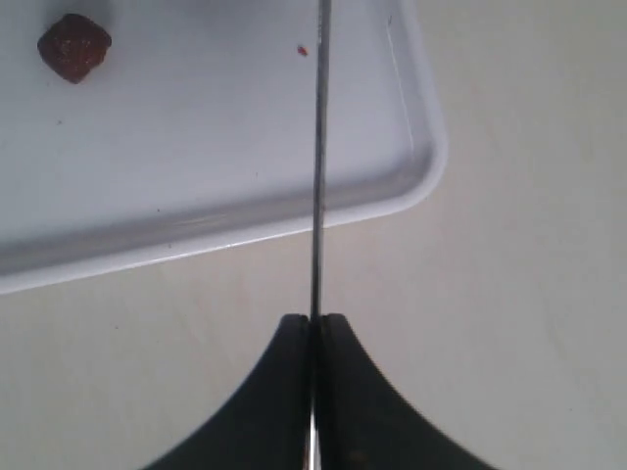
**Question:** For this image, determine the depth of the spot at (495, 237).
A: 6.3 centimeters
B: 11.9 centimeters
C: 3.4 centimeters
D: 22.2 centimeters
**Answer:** D

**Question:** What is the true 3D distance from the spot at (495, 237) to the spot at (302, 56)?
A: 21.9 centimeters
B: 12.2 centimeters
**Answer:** B

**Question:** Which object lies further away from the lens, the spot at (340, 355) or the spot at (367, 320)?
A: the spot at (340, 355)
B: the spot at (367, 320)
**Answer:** B

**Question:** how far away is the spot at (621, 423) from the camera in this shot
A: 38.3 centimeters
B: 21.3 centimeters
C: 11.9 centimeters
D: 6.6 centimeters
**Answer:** B

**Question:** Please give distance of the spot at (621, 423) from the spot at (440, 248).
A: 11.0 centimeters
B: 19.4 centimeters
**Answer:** A

